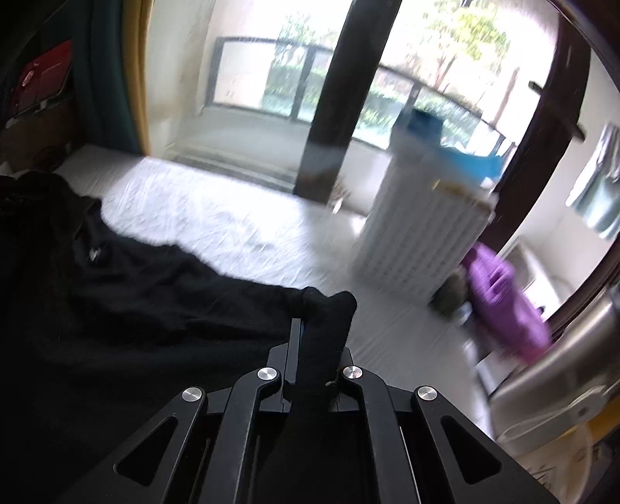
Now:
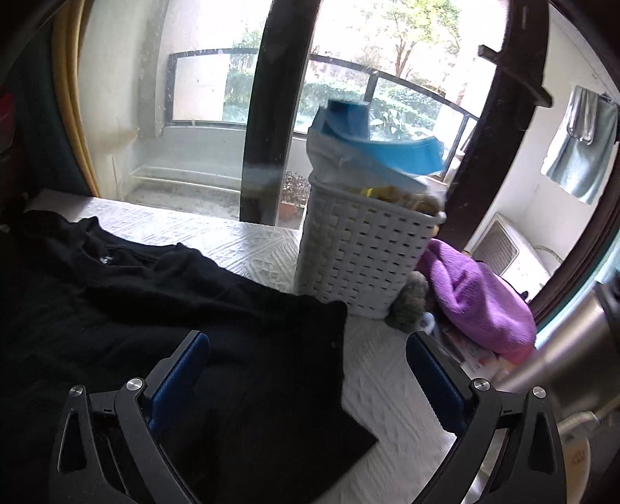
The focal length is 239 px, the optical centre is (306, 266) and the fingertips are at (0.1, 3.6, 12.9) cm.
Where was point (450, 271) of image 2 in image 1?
[488, 269]
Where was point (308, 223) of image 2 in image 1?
[378, 208]
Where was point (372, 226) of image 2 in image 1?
[437, 218]
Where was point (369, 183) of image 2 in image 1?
[442, 181]
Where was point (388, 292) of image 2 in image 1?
[436, 281]
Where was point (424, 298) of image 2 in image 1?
[463, 291]
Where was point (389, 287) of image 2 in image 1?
[437, 276]
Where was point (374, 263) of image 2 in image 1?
[430, 250]
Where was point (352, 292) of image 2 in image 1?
[405, 276]
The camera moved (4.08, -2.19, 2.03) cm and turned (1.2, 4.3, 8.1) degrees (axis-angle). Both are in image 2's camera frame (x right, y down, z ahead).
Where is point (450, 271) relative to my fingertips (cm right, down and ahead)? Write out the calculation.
Match in image 1: (488, 269)
Lens distortion: too large to triangulate
Depth ≈ 20.7 cm
Right of the camera ≈ 14.3 cm
Down from the camera ≈ 0.5 cm
Offset = (right, down, depth) − fingertips = (14.3, 0.5, 20.7) − (0.1, 3.6, 12.9) = (14.2, -3.1, 7.8) cm
Between the fingers? no
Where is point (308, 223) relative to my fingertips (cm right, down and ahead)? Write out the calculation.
Match in image 1: (378, 208)
Lens distortion: too large to triangulate
Depth ≈ 17.0 cm
Right of the camera = (x − centre x) × depth / focal length = (308 − 306) × 17.0 / 239 = 0.1 cm
Down from the camera = (y − centre y) × depth / focal length = (223 − 266) × 17.0 / 239 = -3.1 cm
Offset = (right, down, depth) − fingertips = (0.1, -3.1, 17.0) − (0.1, 3.6, 12.9) = (0.0, -6.7, 4.1) cm
Between the fingers? no
